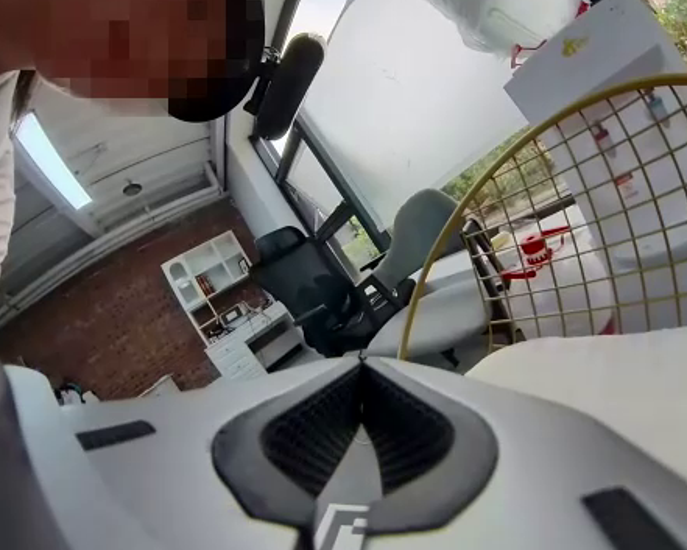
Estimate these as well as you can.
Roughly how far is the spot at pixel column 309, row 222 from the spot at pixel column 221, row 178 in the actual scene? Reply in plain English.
approx 1.65 m
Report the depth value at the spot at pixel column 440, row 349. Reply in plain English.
I'd estimate 0.53 m.
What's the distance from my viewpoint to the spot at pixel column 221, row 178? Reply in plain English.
It's about 2.96 m away.
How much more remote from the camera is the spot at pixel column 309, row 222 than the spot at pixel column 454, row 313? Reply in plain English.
Approximately 1.87 m.
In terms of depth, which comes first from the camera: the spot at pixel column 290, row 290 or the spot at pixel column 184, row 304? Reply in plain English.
The spot at pixel column 290, row 290 is nearer.
